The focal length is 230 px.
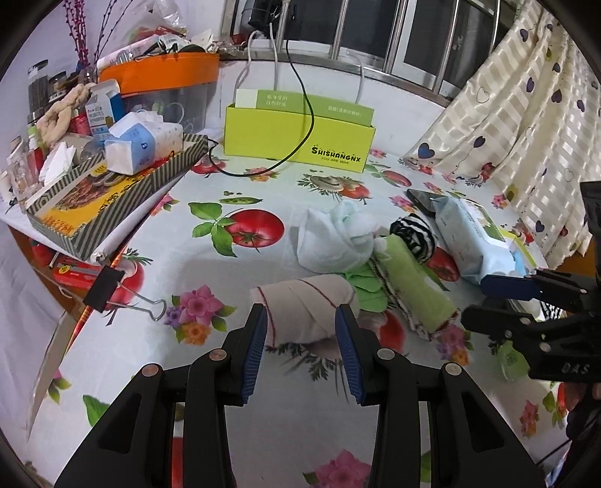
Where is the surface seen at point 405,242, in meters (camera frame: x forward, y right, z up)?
(0.226, 0.112, 0.010)

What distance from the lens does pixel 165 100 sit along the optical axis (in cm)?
35.3

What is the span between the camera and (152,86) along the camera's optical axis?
300 millimetres

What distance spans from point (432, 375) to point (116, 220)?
0.328 m

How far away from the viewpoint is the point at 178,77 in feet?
1.002

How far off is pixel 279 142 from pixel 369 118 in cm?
16.7

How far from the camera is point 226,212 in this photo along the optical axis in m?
0.268

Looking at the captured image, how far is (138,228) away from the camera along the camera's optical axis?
0.741ft

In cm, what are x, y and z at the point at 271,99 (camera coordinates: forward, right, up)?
(32.5, -4.6, 25.6)

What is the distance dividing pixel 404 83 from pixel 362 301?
0.556 m

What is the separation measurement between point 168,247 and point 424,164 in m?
0.637

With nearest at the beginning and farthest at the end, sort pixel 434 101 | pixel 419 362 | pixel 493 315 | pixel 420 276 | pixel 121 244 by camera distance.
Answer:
pixel 493 315 < pixel 419 362 < pixel 420 276 < pixel 121 244 < pixel 434 101

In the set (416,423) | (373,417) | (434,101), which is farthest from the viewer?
(434,101)

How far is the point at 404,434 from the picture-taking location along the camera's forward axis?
0.138ft

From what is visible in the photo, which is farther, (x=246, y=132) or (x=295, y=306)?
(x=246, y=132)

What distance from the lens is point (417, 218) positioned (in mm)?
217

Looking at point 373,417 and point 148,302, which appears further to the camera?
point 148,302

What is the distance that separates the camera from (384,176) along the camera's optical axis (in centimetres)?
43.7

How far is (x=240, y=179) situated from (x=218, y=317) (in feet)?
0.746

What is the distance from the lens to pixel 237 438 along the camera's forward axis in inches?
4.35

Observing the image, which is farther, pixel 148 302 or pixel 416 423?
pixel 148 302

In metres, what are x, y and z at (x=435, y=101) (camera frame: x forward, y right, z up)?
(0.430, 0.359, 0.394)

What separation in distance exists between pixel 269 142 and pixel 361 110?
0.174 metres
